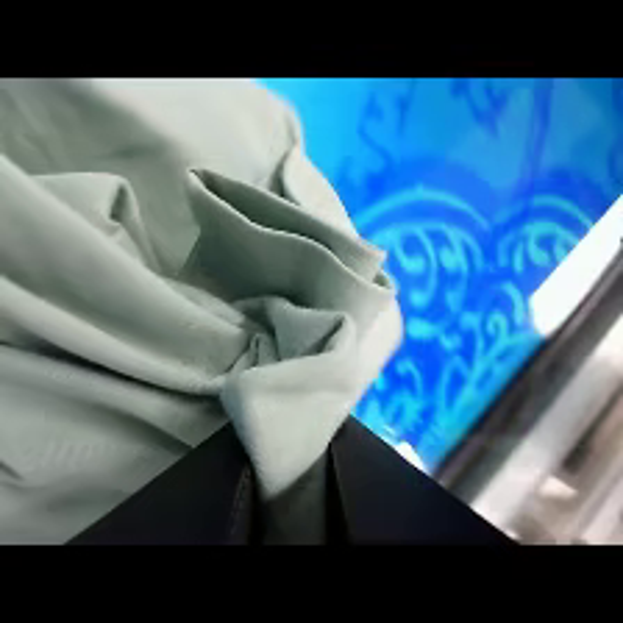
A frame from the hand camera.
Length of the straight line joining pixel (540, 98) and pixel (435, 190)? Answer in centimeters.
13.2
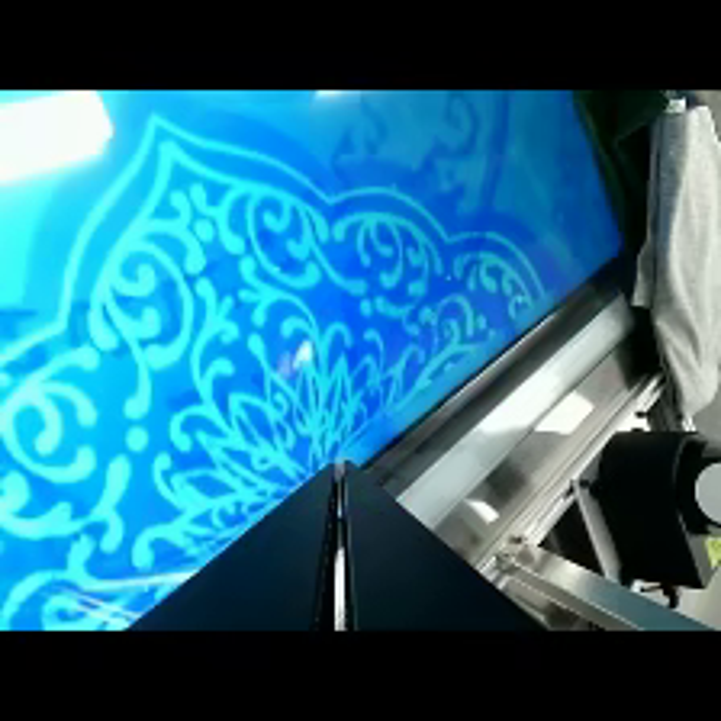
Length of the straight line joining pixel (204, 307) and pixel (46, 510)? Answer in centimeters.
15.4
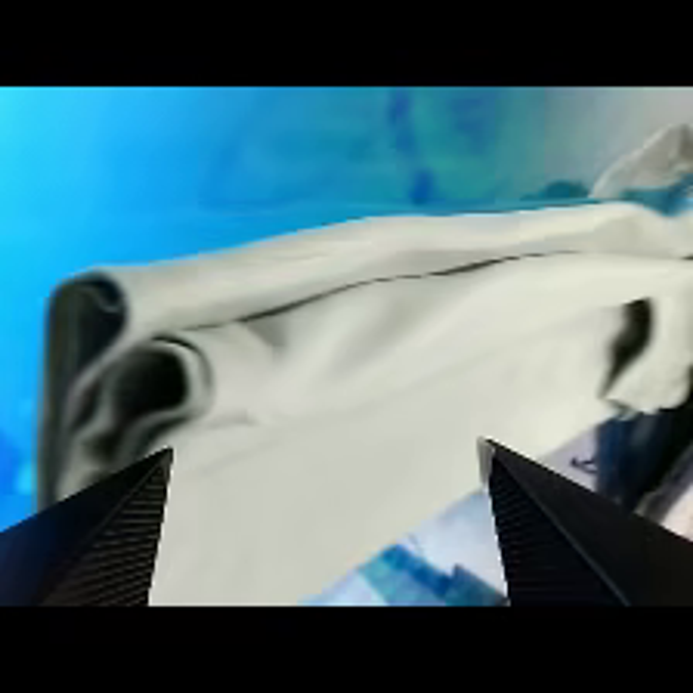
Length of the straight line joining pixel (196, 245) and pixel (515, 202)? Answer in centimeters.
21.8
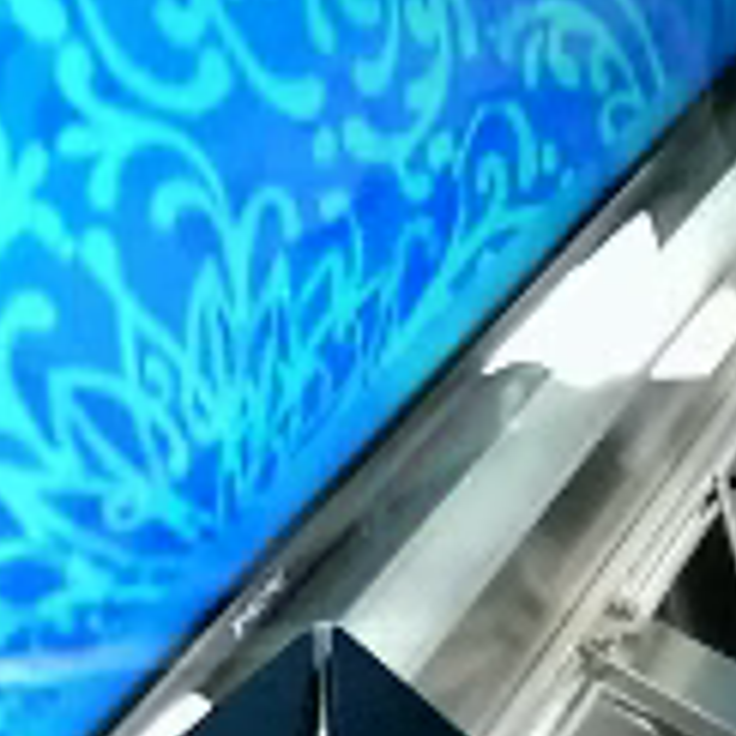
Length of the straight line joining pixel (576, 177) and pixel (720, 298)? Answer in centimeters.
10.7
